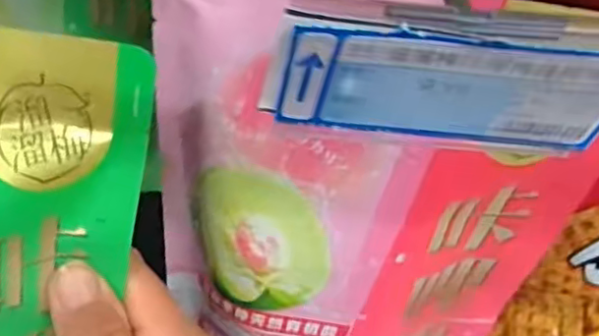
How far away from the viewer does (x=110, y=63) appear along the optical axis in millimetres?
211

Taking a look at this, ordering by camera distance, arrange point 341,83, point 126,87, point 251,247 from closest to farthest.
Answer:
1. point 341,83
2. point 126,87
3. point 251,247

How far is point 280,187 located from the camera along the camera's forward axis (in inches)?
10.60

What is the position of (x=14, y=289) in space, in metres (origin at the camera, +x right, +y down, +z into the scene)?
(-0.105, 0.045, 0.231)

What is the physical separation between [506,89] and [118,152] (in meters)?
0.132

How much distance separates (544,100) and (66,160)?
0.498ft

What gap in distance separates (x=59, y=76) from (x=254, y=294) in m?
0.141

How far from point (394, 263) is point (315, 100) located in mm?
129

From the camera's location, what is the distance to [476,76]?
0.521 feet

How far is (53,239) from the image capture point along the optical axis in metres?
0.234

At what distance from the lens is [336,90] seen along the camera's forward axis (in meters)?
0.165

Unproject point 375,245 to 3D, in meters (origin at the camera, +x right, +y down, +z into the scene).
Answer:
(0.031, 0.032, 0.274)

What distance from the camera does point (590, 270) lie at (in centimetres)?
31.8

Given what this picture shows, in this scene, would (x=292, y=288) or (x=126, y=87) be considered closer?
(x=126, y=87)

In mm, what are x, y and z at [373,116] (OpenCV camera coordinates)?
(19, -14, 173)

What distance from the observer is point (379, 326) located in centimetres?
30.6

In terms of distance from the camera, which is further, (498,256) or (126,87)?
(498,256)

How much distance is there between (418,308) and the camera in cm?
30.7

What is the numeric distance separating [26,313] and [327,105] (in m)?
0.147

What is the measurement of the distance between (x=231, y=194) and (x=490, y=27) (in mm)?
150

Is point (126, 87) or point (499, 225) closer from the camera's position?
point (126, 87)

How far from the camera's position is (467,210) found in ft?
0.871

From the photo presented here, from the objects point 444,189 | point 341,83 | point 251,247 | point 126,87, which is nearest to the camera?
point 341,83
